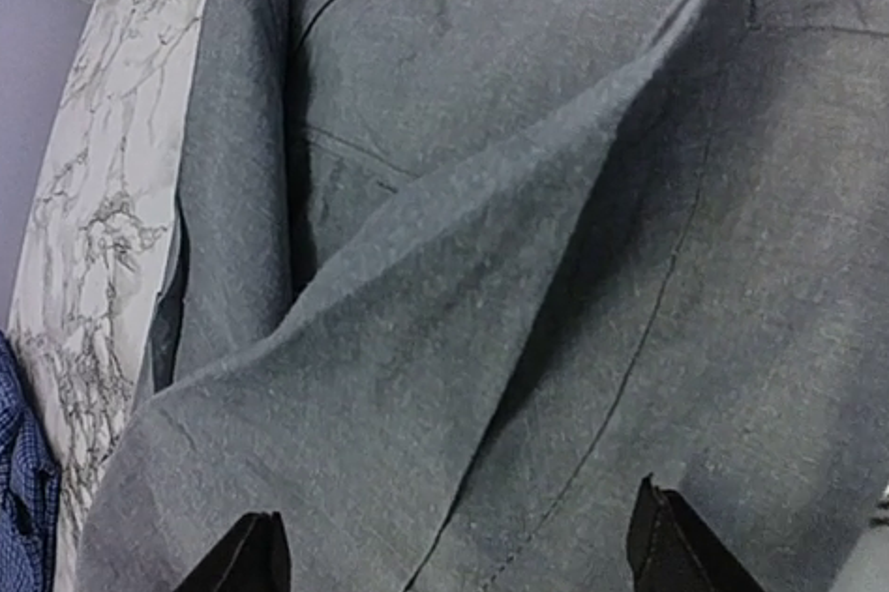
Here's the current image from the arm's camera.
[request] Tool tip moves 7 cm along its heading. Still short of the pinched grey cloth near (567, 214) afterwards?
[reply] no
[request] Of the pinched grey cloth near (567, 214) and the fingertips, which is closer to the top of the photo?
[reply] the pinched grey cloth near (567, 214)
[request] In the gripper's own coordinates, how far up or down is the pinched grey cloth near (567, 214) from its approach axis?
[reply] up by 3.1 cm
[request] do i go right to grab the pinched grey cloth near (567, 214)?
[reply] yes
